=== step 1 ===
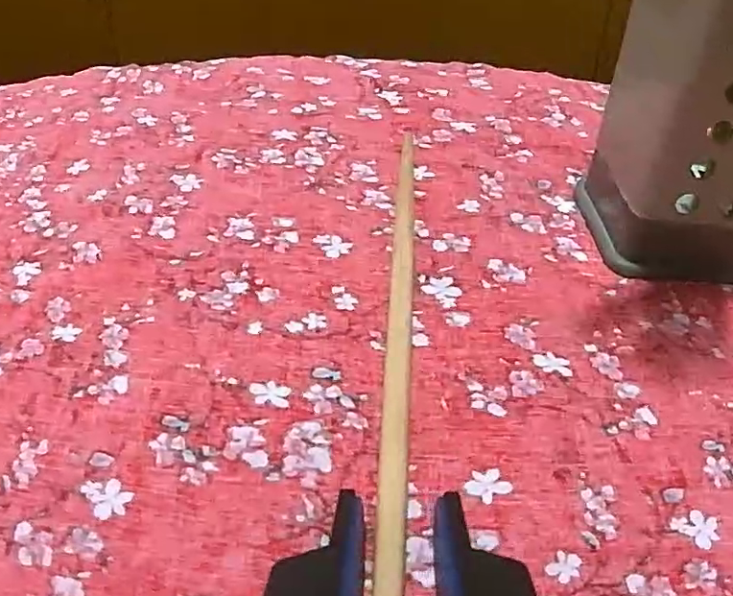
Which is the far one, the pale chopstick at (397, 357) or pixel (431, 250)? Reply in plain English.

Pixel (431, 250), I'd say.

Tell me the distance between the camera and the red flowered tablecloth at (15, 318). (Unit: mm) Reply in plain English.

Its depth is about 168 millimeters.

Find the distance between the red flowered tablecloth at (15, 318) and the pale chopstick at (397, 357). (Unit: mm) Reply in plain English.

~124 millimeters

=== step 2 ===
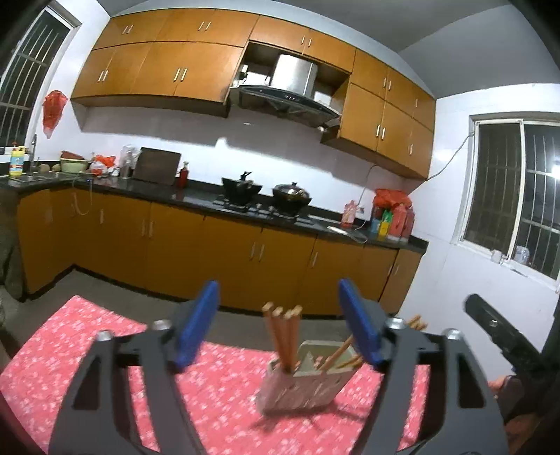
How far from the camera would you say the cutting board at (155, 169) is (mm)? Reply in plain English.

1606 millimeters or so.

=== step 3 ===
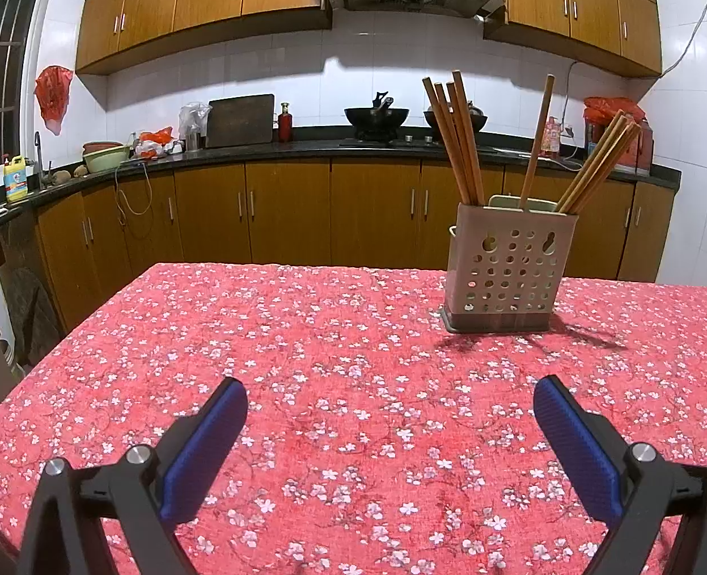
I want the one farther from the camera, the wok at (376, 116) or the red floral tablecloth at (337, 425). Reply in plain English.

The wok lies farther out.

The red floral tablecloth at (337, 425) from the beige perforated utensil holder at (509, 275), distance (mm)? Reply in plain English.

That's roughly 231 millimeters.

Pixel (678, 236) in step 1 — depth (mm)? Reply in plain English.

Looks like 181 millimeters.

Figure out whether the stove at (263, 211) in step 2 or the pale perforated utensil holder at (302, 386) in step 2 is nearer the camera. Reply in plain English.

The pale perforated utensil holder, by the look of it.

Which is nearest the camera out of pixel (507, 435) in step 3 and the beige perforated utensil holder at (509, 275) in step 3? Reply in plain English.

Pixel (507, 435) in step 3 is closer.

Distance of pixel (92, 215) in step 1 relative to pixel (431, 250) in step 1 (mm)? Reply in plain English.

Roughly 127 millimeters in a straight line.

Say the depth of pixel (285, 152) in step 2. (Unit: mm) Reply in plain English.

About 1862 millimeters from the camera.

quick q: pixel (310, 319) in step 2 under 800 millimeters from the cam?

No

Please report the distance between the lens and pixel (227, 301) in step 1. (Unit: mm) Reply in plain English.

175 millimeters, roughly.

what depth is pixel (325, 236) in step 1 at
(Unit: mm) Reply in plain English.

199 millimeters, roughly.

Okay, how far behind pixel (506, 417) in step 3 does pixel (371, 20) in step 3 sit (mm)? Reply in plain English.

I'd say 1321 millimeters.

